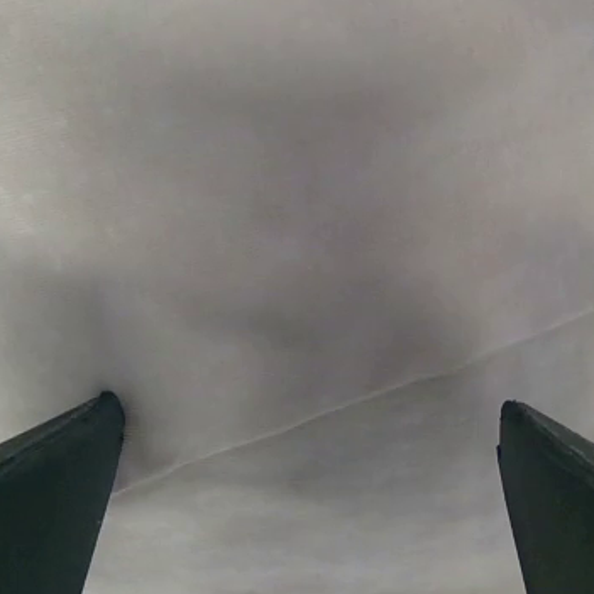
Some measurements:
The cloth at x=325, y=190 is located 49 millimetres from the end effector's fingertips.
